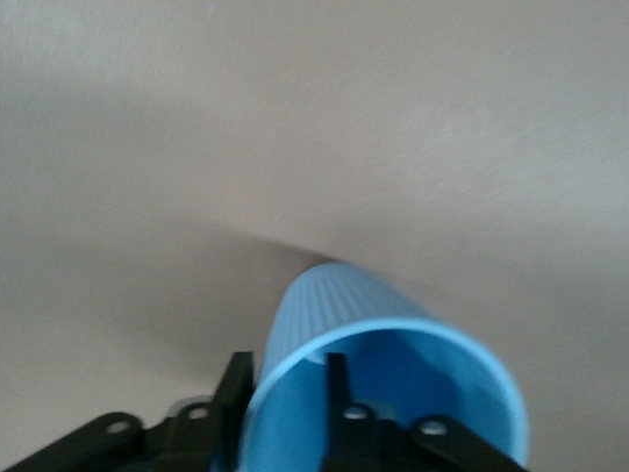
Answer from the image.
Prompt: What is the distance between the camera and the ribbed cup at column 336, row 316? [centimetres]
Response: 13.0

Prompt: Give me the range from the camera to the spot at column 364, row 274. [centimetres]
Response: 20.5

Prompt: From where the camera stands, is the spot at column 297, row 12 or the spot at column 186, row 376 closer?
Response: spot at column 297, row 12

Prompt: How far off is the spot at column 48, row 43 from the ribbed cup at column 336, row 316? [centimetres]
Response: 17.4

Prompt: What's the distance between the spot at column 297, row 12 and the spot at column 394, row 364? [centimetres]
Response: 16.1

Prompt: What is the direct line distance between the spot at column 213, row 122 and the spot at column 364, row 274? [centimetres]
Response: 9.7

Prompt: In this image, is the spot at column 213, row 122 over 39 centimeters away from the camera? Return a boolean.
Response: false

